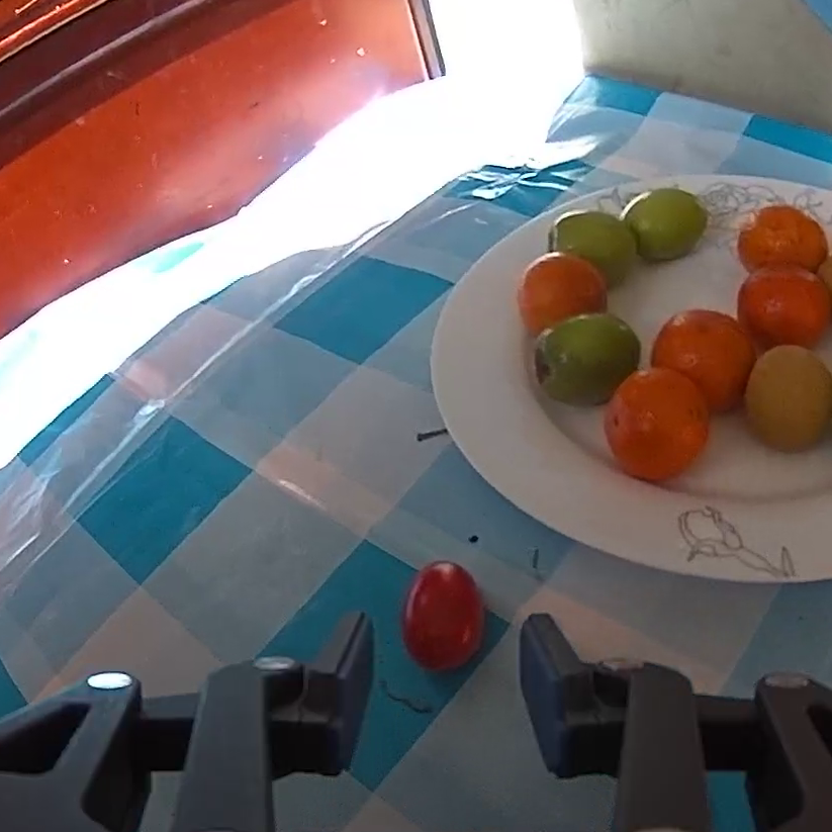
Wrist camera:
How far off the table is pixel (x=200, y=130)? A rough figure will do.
~0.05 m
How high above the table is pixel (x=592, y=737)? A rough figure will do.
~0.08 m
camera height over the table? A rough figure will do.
~0.18 m
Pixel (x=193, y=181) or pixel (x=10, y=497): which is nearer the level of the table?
pixel (x=10, y=497)
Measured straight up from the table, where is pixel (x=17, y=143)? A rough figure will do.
~0.10 m
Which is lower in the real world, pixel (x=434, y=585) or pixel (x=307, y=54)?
pixel (x=434, y=585)
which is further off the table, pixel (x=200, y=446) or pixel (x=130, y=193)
pixel (x=130, y=193)
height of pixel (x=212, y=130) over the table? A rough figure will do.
~0.05 m
